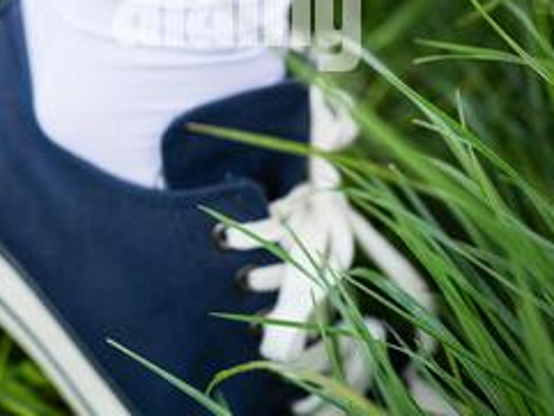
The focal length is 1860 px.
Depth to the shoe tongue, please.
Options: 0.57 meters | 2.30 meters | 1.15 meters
0.57 meters
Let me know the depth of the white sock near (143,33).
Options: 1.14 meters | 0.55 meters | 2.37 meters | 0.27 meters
0.55 meters
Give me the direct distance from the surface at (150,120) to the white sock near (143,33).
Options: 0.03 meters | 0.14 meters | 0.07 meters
0.03 meters
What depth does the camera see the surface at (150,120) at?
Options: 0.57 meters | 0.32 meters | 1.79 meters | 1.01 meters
0.57 meters
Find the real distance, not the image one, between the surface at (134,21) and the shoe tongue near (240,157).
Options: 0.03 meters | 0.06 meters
0.06 meters
